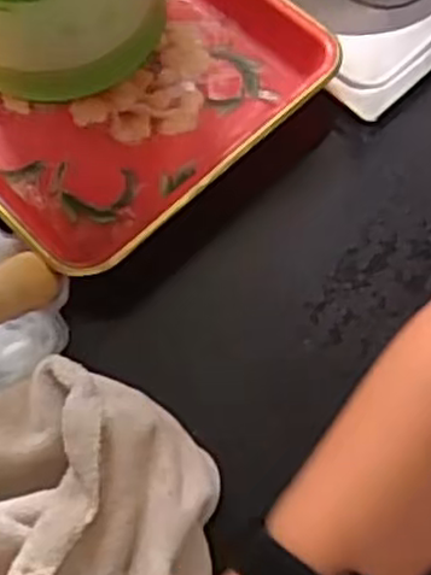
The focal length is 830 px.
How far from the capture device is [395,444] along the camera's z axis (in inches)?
12.74

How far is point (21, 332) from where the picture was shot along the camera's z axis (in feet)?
1.69

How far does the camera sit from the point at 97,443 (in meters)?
0.45

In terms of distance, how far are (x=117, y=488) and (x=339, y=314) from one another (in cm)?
19.4

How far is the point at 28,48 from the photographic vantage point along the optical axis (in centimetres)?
58.0

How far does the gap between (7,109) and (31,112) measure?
19 millimetres

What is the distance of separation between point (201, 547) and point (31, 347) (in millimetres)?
154

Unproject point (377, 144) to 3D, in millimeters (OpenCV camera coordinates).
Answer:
(119, -105, 603)

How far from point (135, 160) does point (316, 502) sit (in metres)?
0.34

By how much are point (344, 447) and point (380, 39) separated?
0.41m

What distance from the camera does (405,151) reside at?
599 mm

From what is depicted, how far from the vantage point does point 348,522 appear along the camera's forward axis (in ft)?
1.06

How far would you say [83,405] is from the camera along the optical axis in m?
0.45

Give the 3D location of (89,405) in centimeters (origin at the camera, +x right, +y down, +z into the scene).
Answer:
(-6.8, 6.4, 45.3)

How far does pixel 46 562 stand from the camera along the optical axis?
430 mm

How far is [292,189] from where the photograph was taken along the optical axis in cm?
61.3

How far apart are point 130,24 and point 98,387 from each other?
28.7 centimetres

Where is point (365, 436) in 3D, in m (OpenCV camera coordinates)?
(0.059, 0.059, 0.328)
